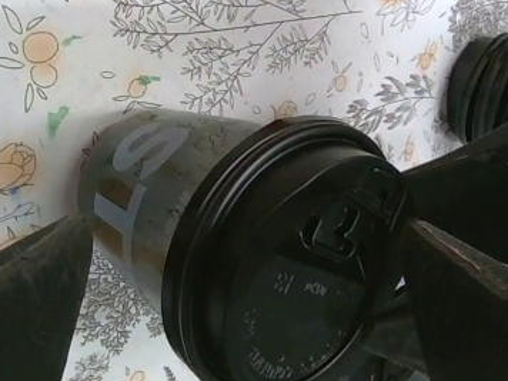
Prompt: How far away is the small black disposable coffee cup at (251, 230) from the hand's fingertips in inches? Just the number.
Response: 0.3

